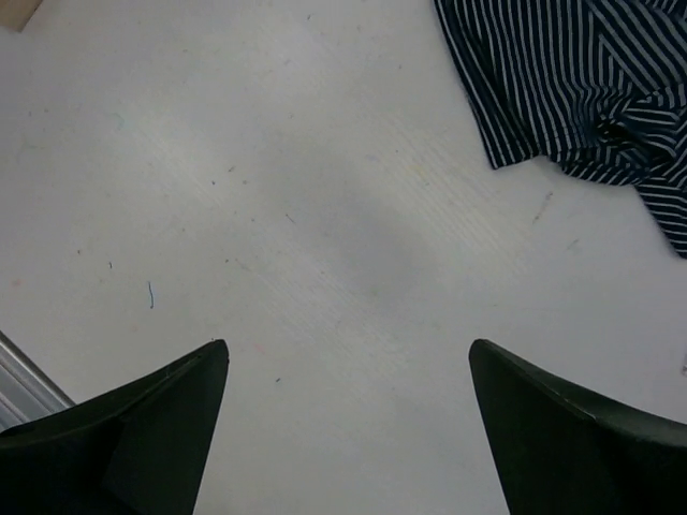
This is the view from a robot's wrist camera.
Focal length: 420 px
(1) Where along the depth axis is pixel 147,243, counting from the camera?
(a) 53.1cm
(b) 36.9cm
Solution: (b) 36.9cm
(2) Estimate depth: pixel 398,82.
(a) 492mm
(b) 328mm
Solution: (b) 328mm
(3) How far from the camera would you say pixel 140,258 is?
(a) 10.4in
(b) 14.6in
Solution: (b) 14.6in
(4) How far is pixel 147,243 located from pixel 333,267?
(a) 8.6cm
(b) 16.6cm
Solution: (b) 16.6cm
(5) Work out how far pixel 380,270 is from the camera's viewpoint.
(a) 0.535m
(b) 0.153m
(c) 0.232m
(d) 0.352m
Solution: (d) 0.352m
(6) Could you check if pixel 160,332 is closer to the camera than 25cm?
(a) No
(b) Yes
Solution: (a) No
